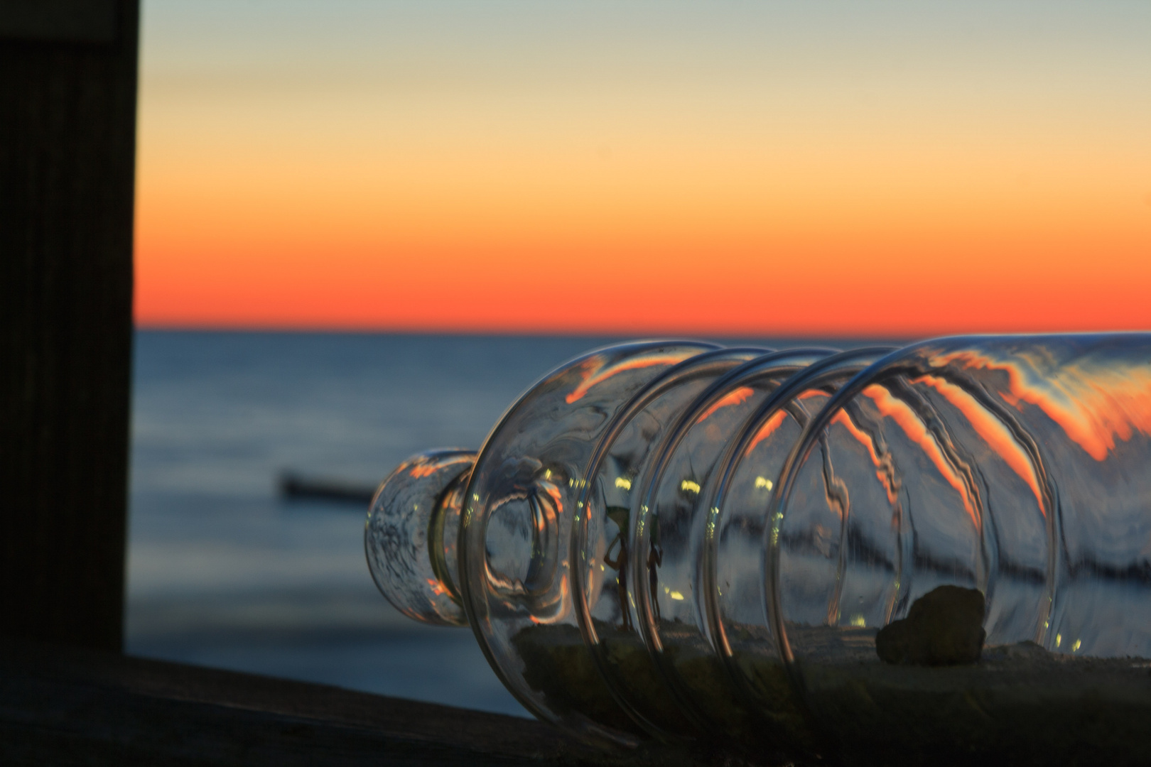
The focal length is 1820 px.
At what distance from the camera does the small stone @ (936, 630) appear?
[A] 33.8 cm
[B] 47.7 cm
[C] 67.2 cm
A
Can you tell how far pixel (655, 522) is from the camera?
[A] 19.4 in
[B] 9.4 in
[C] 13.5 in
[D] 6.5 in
C
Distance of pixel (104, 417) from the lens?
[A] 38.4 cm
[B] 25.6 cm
A
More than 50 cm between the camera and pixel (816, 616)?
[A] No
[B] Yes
A
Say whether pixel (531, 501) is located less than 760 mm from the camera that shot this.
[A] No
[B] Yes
B
